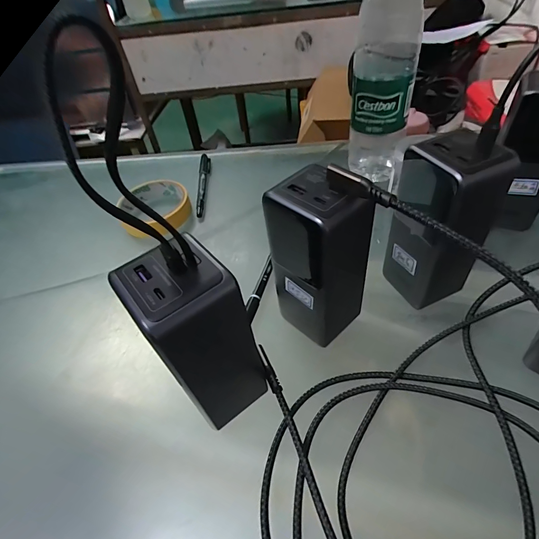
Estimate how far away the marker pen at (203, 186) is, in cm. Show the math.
Edges: (206, 153), (200, 219)
True size parallel to the image plane ≈ 8.6 cm
Size in the image = √((206 - 200)² + (219 - 153)²) = 66 px
Focal length ≈ 340 px
Depth = focal length · true size / size in the image = 340 · 8.6 / 66 = 44.3 cm
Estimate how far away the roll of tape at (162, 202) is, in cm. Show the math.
Edges: (116, 205), (191, 205)
True size parallel to the image plane ≈ 9.1 cm
Size in the image = 191 - 116 = 75 px
Depth = focal length · true size / size in the image = 340 · 9.1 / 75 = 41.3 cm
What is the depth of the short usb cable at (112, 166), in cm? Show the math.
Edges: (75, 14), (173, 273)
True size parallel to the image plane ≈ 10.4 cm
Size in the image = √((173 - 75)² + (273 - 14)²) = 277 px
Depth = focal length · true size / size in the image = 340 · 10.4 / 277 = 12.8 cm
